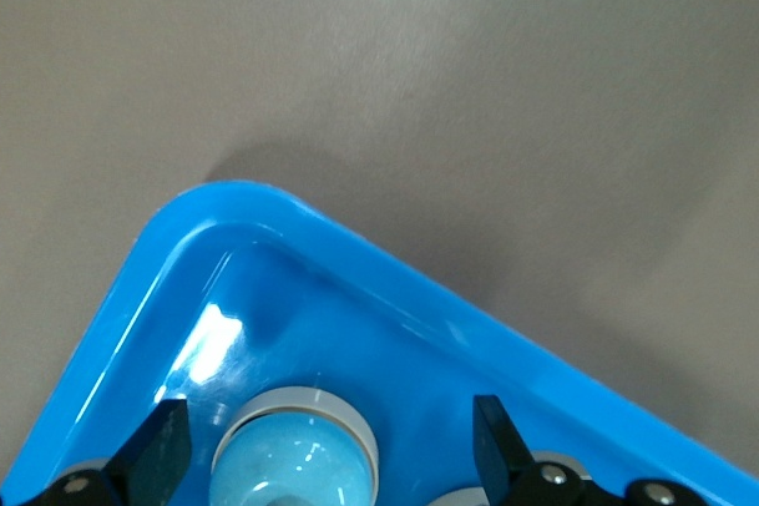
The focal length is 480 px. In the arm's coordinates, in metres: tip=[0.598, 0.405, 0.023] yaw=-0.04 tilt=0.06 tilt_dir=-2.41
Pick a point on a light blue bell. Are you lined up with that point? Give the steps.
Light blue bell: pixel (297, 471)
Where the gripper would land: (337, 370)
Offset right in the image ≈ -0.012 m
Offset up in the image ≈ -0.023 m
Image right, in the arm's axes = (cos(yaw), sin(yaw)) = (cos(-0.04), sin(-0.04)) = (0.999, -0.040)
Image up, in the arm's axes = (-sin(yaw), cos(yaw)) = (0.040, 0.999)
Move = offset right · image right + offset up · image up = -0.012 · (0.999, -0.040) + (-0.023) · (0.040, 0.999) = (-0.013, -0.022) m
Goal = tip + move = (0.598, 0.405) + (-0.013, -0.022) = (0.585, 0.383) m
Length of the move = √((-0.013)² + (-0.022)²) = 0.026 m
Lined up (within 0.02 m)? 0.026 ≥ 0.02, so no
